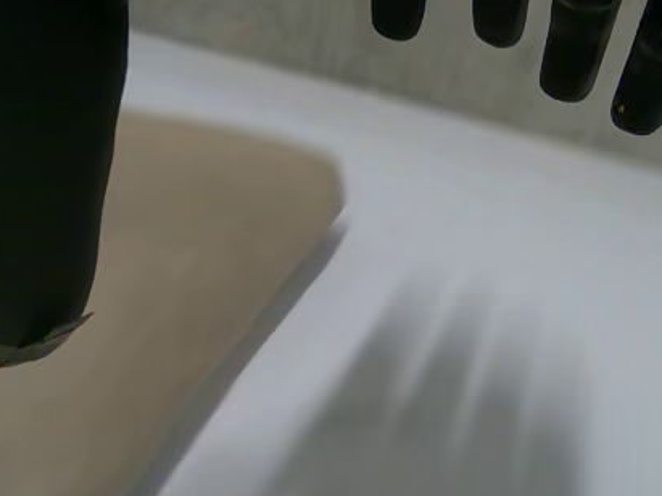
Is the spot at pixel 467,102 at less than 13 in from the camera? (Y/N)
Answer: N
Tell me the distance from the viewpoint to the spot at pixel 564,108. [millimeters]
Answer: Looks like 634 mm.
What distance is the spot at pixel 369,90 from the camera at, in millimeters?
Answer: Around 701 mm.
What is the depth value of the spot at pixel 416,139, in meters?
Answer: I'd estimate 0.57 m.
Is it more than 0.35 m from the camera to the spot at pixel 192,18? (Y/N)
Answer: Y
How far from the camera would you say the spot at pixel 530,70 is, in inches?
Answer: Estimated at 25 in.
